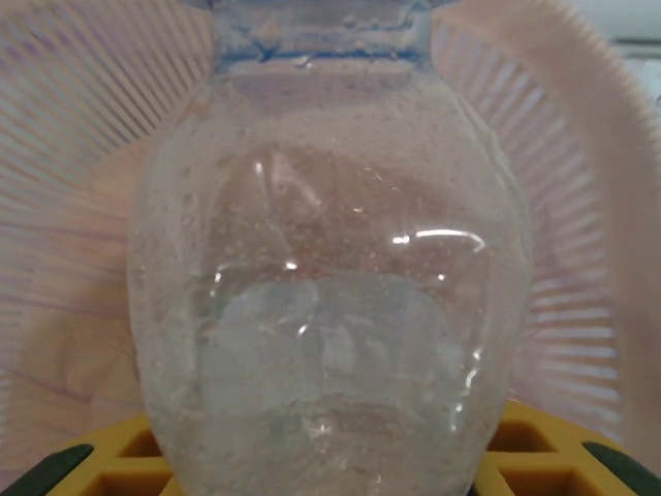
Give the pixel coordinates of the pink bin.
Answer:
(584, 217)

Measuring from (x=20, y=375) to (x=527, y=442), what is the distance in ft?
0.703

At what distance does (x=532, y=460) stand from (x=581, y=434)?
13 mm

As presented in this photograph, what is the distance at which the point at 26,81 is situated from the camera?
0.510ft

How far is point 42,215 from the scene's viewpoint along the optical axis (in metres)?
0.192

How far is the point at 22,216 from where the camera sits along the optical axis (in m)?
0.180

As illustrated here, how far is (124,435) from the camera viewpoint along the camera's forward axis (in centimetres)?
6.7

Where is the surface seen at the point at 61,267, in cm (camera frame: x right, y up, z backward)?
(-13.4, -1.0, -20.5)

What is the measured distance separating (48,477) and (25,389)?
0.171 m

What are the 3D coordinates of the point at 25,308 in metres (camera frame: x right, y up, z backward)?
(-0.142, -0.028, -0.190)

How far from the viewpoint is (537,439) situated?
6.6 centimetres

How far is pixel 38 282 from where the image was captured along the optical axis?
19.4cm

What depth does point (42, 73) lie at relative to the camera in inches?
6.19

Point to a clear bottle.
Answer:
(331,290)

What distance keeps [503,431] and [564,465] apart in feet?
0.045

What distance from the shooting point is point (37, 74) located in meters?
0.156
